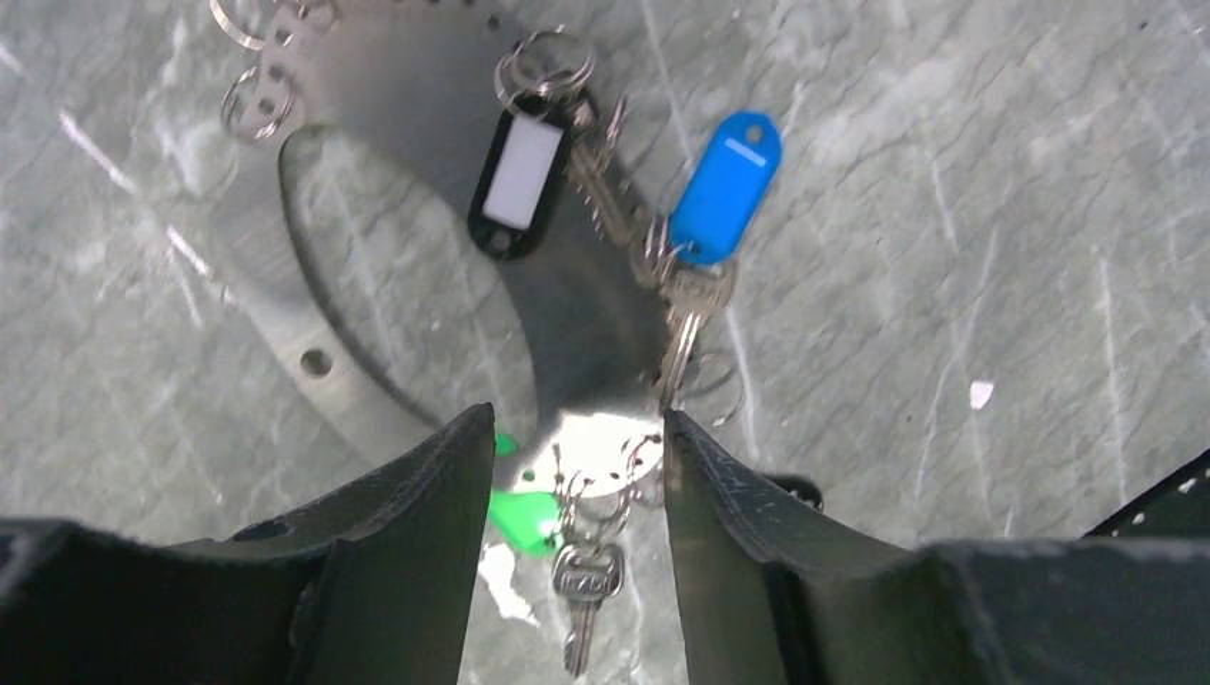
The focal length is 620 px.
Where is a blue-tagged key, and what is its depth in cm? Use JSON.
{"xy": [725, 187], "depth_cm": 18.4}
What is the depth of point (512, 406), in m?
0.200
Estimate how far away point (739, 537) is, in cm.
7.4
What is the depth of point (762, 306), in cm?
19.8
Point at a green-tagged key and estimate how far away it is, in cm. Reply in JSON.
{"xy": [525, 521], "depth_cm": 20.7}
